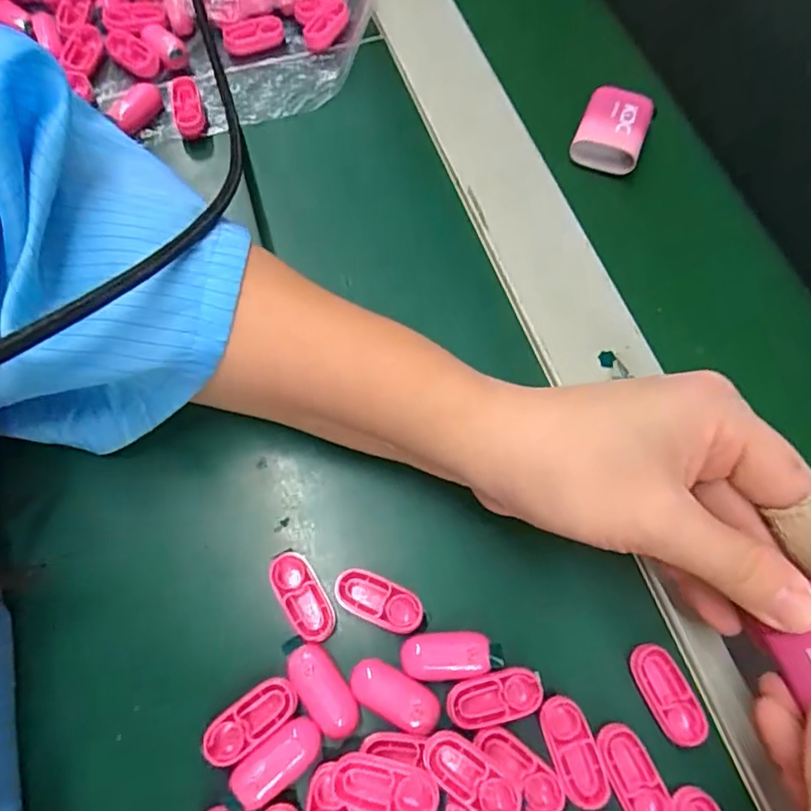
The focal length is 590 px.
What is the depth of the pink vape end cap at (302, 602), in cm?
22.0
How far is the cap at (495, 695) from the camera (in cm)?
20.7
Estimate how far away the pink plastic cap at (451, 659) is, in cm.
21.3
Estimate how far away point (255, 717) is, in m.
0.201
